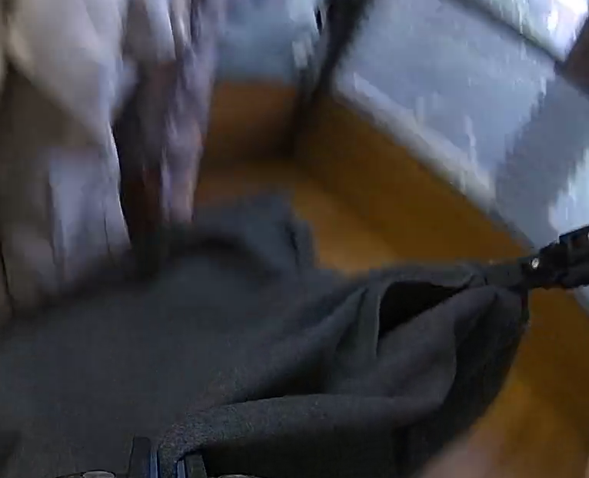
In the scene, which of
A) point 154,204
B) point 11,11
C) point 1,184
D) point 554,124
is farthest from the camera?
point 554,124

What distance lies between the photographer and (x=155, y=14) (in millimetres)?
396

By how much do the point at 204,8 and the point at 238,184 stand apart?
0.855 feet

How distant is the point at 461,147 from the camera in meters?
0.664

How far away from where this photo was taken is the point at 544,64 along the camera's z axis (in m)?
0.598

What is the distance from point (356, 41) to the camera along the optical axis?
2.331ft

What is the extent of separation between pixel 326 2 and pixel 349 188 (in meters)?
0.242

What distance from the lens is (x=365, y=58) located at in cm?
70.8

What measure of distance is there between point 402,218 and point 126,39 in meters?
0.430

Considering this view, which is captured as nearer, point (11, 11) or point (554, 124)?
point (11, 11)

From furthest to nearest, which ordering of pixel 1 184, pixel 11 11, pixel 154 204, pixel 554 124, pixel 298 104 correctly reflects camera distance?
pixel 298 104, pixel 554 124, pixel 154 204, pixel 1 184, pixel 11 11

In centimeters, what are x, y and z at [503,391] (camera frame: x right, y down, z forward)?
(25.1, 16.8, 63.2)

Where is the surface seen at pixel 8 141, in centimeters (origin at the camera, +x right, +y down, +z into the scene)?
(-17.4, -6.4, 32.4)

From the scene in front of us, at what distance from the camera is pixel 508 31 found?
61.1 centimetres

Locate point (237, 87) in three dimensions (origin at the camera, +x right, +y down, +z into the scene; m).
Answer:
(-0.063, -0.182, 0.676)

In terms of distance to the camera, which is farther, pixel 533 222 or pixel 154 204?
pixel 533 222

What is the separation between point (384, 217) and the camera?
0.731 m

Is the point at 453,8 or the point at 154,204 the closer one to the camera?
the point at 154,204

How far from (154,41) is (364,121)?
365 millimetres

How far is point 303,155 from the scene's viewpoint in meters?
0.781

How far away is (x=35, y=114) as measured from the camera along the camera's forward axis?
314 mm

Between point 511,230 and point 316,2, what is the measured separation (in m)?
0.361

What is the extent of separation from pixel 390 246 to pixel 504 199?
0.162m
